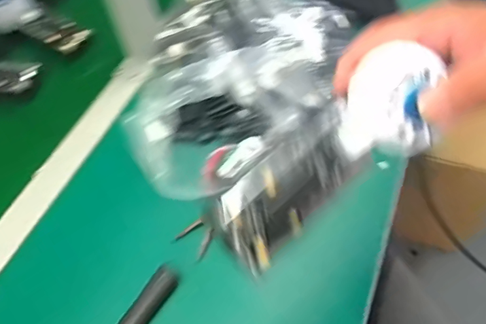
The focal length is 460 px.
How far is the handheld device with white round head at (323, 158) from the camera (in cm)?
26.7
